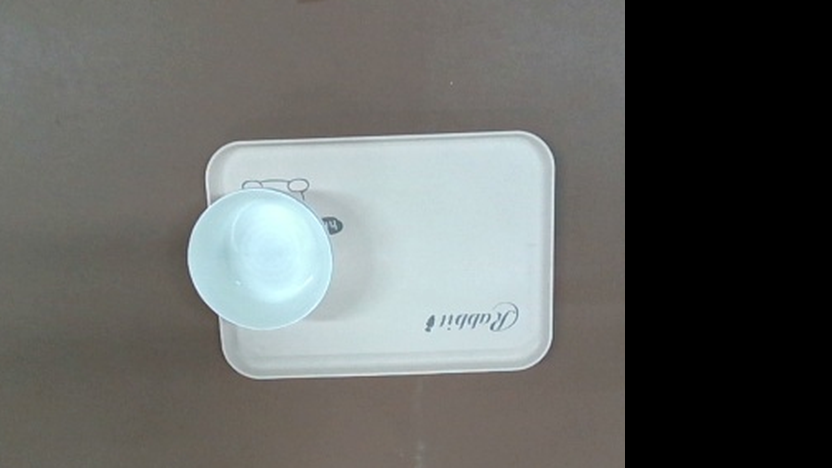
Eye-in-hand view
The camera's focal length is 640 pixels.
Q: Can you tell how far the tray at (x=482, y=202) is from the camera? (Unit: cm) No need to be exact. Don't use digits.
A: Fifty-six centimetres
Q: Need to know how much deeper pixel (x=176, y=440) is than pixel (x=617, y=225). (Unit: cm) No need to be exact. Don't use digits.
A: Nine centimetres
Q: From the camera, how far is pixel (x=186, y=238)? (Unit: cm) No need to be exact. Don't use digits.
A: Sixty centimetres
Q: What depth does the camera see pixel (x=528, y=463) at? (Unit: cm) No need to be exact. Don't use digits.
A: Fifty-nine centimetres
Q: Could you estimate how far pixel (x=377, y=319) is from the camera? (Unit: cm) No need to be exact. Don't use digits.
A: Fifty-nine centimetres
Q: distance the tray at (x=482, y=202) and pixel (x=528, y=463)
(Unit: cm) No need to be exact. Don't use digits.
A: Twenty-six centimetres
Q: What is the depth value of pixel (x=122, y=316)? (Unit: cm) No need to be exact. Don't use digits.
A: Sixty-two centimetres
